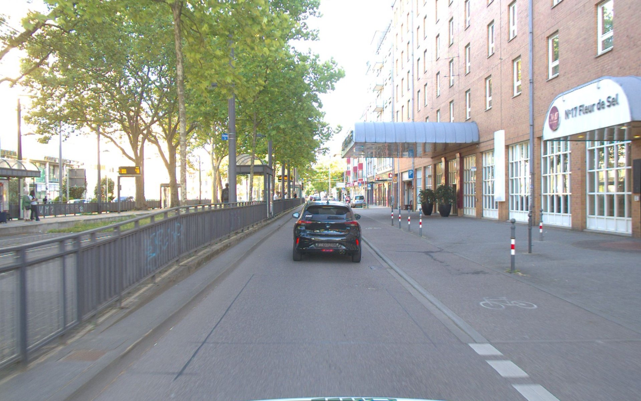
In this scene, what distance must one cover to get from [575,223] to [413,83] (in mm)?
32836

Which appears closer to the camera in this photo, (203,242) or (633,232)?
(203,242)

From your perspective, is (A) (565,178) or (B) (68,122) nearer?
(A) (565,178)

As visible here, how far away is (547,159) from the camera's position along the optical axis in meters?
23.9

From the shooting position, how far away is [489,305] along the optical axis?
771 cm

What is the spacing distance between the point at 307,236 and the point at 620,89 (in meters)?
8.11

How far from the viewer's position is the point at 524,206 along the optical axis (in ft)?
85.5

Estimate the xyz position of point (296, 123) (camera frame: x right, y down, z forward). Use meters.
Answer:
(-1.26, -3.06, 23.53)

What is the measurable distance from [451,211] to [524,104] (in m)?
14.7

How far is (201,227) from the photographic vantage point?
36.3 ft

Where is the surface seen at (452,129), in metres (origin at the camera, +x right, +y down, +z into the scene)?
(7.55, -3.85, 32.06)

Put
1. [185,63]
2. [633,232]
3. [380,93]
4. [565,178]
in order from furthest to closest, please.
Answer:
[380,93]
[565,178]
[633,232]
[185,63]

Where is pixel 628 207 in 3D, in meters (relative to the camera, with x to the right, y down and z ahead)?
(9.83, 0.32, 17.52)

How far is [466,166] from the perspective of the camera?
3565 cm

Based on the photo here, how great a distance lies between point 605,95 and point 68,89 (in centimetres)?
4313

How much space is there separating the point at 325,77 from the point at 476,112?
13608 mm

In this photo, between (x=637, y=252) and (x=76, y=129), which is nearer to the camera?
(x=637, y=252)

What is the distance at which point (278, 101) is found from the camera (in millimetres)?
24515

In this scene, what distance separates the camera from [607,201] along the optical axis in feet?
61.7

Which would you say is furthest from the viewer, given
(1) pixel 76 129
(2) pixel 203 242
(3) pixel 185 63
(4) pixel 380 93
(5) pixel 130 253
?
(4) pixel 380 93

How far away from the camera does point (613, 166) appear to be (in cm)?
1840

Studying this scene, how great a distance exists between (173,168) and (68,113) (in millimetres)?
12171

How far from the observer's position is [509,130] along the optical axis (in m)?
27.3
